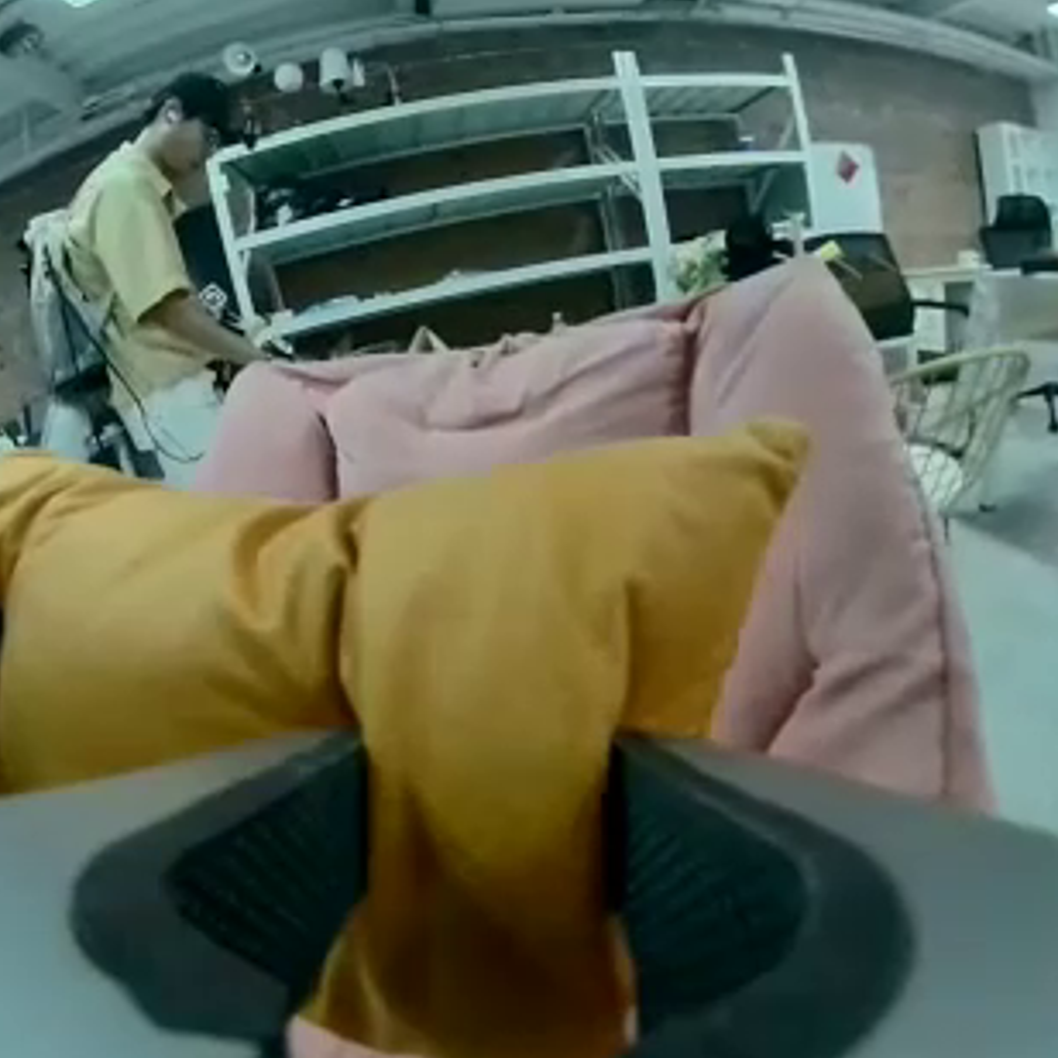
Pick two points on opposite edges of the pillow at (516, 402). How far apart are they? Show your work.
Physical size ≈ 34.8 cm
Edges: (331, 436), (686, 371)
Size in the image = √((686 − 331)² + (436 − 371)²) = 361 px
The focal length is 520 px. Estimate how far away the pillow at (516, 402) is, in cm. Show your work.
Distance from the camera = focal length × physical size / size in the image = 520 × 34.8 / 361 = 50.1 cm
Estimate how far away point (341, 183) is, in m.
2.534
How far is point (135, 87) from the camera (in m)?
2.142
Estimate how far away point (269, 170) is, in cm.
222.8
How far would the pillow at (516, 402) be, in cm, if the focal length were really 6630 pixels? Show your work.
Distance from the camera = focal length × physical size / size in the image = 6630 × 34.8 / 361 = 639.1 cm
